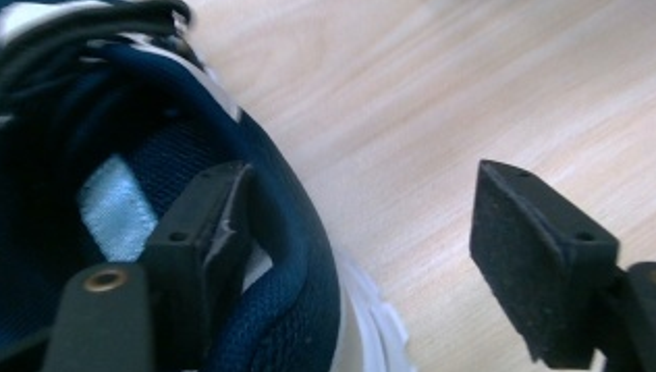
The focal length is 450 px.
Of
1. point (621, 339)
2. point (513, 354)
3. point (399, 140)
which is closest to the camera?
point (621, 339)

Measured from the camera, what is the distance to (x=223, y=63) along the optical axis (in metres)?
0.200

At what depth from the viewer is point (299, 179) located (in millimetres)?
183

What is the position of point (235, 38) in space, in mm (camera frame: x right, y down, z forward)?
(-43, -68, 204)

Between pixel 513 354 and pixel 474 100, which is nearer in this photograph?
pixel 513 354

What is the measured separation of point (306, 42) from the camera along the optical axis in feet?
0.664

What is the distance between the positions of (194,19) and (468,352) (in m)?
0.183

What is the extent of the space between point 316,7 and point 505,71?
90mm

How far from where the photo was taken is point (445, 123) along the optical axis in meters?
0.189

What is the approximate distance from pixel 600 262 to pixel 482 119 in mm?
128

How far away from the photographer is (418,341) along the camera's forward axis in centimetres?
16.4

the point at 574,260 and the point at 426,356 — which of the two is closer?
the point at 574,260

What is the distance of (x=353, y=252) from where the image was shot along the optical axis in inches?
6.85

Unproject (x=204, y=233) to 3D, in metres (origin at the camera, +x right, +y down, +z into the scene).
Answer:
(-0.020, 0.008, 0.074)

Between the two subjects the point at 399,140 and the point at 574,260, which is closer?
the point at 574,260

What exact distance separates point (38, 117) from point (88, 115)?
1.6cm

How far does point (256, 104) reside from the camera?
7.61 inches

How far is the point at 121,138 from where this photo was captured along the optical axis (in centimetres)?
16.7

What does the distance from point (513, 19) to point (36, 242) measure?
211 millimetres

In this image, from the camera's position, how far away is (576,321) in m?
0.073

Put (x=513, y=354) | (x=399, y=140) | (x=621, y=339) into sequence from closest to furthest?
(x=621, y=339)
(x=513, y=354)
(x=399, y=140)

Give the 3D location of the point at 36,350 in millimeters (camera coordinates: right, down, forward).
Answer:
(-41, 23, 63)

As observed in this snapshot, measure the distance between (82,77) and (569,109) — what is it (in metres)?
0.192
